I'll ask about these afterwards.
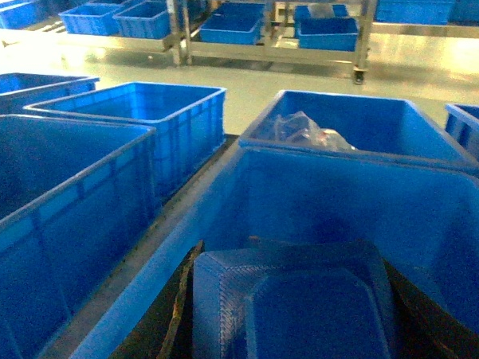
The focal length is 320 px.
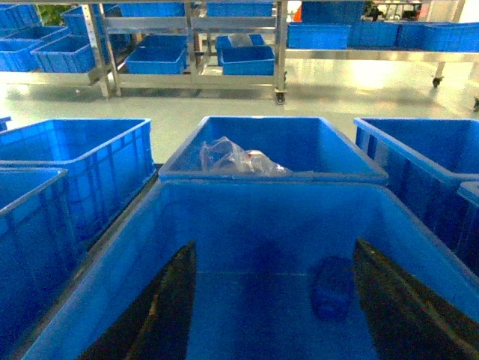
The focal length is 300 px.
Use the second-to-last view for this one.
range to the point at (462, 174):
40.6cm
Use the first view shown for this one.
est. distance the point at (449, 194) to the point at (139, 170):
44.8cm
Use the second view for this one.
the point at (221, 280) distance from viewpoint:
46.7cm
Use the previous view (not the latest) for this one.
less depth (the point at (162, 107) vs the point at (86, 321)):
the point at (86, 321)
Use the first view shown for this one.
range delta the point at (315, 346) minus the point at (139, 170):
-45.4cm
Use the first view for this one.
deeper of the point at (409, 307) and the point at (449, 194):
the point at (449, 194)
